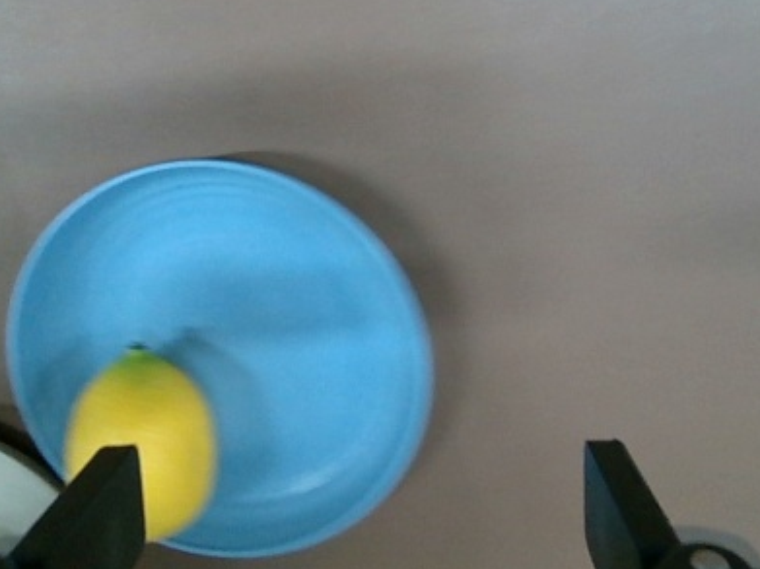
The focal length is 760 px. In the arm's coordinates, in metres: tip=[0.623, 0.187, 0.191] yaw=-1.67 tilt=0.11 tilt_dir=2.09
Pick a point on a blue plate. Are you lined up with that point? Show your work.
Blue plate: at (226, 265)
Spot straight below the gripper: (425, 233)
Offset right in the image ≈ -0.094 m
Offset up in the image ≈ -0.015 m
Image right, in the arm's axes = (cos(yaw), sin(yaw)) = (cos(-1.67), sin(-1.67)) = (-0.099, -0.995)
Image up, in the arm's axes = (-sin(yaw), cos(yaw)) = (0.995, -0.099)
Move = offset right · image right + offset up · image up = -0.094 · (-0.099, -0.995) + (-0.015) · (0.995, -0.099) = (-0.006, 0.095) m
New position = tip + move = (0.623, 0.187) + (-0.006, 0.095) = (0.617, 0.282) m
Distance to move = √((-0.006)² + 0.095²) = 0.095 m
Lined up (within 0.02 m)? 0.095 ≥ 0.02, so no
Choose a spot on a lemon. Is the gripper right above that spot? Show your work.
Lemon: at (144, 404)
Spot straight below the gripper: (425, 233)
Offset right in the image ≈ -0.117 m
Offset up in the image ≈ -0.064 m
Image right, in the arm's axes = (cos(yaw), sin(yaw)) = (cos(-1.67), sin(-1.67)) = (-0.099, -0.995)
Image up, in the arm's axes = (-sin(yaw), cos(yaw)) = (0.995, -0.099)
Move = offset right · image right + offset up · image up = -0.117 · (-0.099, -0.995) + (-0.064) · (0.995, -0.099) = (-0.052, 0.123) m
New position = tip + move = (0.623, 0.187) + (-0.052, 0.123) = (0.571, 0.310) m
Distance to move = √((-0.052)² + 0.123²) = 0.134 m
Lined up (within 0.02 m)? 0.134 ≥ 0.02, so no
